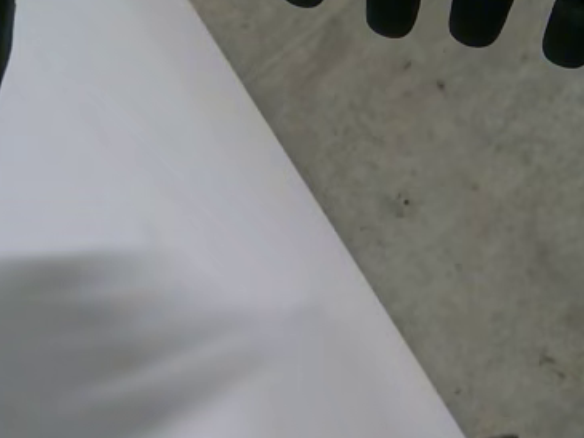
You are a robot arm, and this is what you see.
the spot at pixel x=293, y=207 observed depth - 23.0 inches
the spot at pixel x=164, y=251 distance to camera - 13.2 inches
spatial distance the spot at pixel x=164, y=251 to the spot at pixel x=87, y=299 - 3.1 inches
